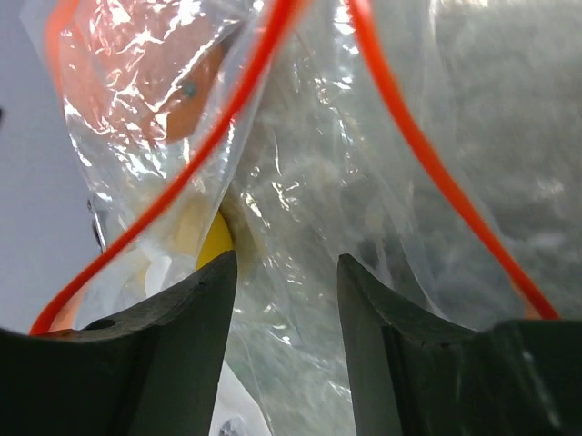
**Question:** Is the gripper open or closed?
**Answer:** It is open.

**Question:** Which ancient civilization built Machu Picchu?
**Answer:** The Inca.

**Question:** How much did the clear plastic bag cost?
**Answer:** The photo can't show that.

**Question:** Tell me which of the orange-red zip strip at (400, 118) and the spot at pixel (317, 359) is more distant from the lens.
**Answer:** The spot at pixel (317, 359) lies farther out.

**Question:** Give an estimate of the distance between the spot at pixel (556, 17) and the orange-red zip strip at (400, 118). Measure in millimetres.
**Answer:** Roughly 45 mm in a straight line.

**Question:** The spot at pixel (265, 347) is less than 200 mm from camera, true? Answer yes or no.
**Answer:** no

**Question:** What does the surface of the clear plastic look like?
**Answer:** It is see-through and wrinkled, with shiny highlights along its creases.

